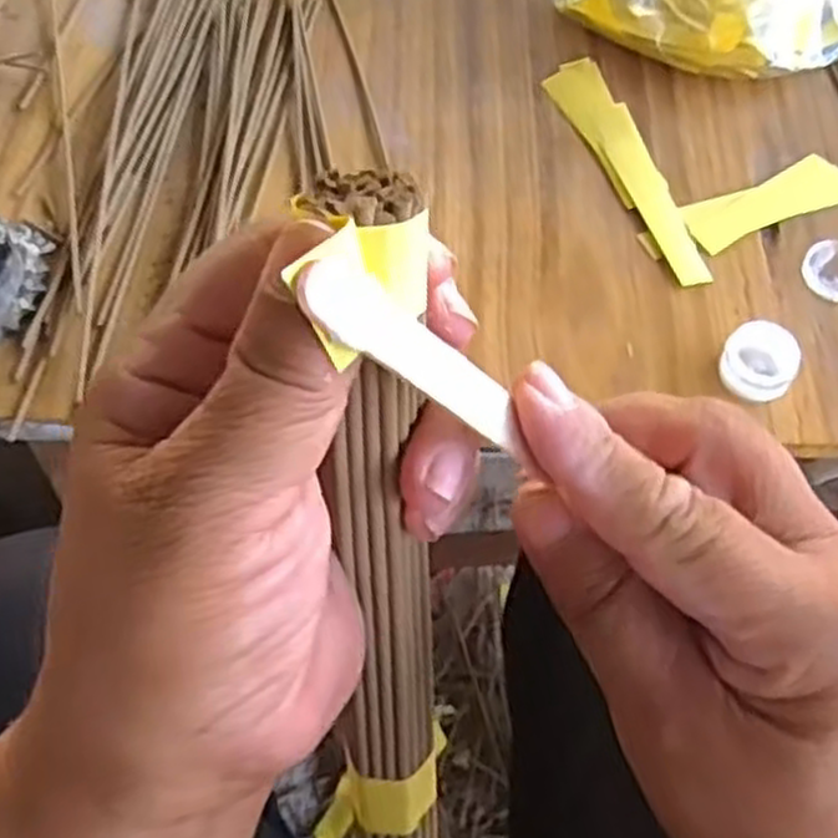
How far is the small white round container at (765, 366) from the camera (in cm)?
48.4
